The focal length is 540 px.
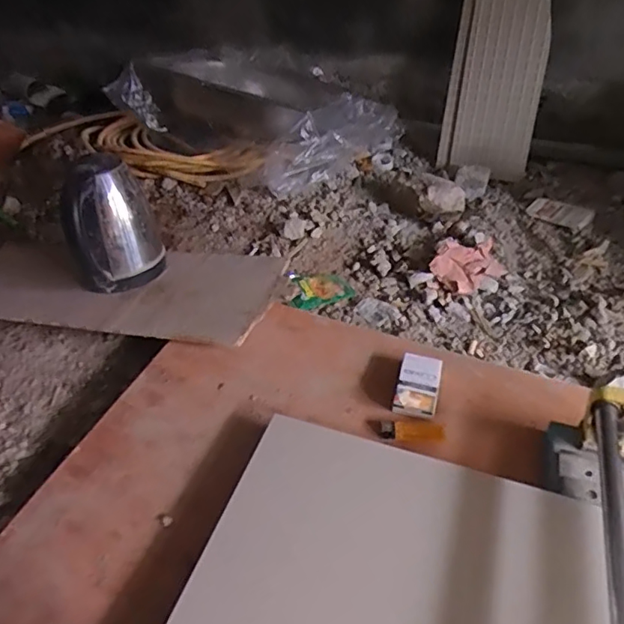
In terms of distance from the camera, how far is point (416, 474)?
602 millimetres

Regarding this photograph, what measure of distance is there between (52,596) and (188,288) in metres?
0.495

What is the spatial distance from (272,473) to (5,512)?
1.029 feet

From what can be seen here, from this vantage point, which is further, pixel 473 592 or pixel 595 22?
pixel 595 22

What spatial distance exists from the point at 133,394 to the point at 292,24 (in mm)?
1003

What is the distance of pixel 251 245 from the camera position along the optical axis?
107.4 centimetres

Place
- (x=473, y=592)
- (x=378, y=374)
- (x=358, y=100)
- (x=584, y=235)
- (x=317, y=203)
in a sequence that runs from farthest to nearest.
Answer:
1. (x=358, y=100)
2. (x=317, y=203)
3. (x=584, y=235)
4. (x=378, y=374)
5. (x=473, y=592)

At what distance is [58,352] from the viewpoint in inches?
33.01

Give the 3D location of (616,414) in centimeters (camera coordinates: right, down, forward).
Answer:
(32.6, 10.9, 60.5)

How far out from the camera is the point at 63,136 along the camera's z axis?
4.401ft

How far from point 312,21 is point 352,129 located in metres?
0.280

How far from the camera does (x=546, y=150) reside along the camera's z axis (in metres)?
1.272

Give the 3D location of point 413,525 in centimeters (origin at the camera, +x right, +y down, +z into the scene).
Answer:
(10.1, 21.4, 56.6)

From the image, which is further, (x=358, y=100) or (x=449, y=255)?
(x=358, y=100)

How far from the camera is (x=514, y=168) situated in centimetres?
122.8

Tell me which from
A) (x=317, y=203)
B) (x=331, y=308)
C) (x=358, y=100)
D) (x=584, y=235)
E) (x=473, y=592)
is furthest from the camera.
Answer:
(x=358, y=100)

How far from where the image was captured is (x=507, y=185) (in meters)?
1.230

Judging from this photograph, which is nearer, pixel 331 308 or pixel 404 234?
pixel 331 308

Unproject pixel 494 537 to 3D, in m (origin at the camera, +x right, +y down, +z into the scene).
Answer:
(0.177, 0.219, 0.552)

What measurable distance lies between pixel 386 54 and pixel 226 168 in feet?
1.585

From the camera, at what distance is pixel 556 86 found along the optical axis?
1.186 metres

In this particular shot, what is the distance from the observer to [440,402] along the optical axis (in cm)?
72.6

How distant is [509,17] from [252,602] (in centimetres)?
114.8
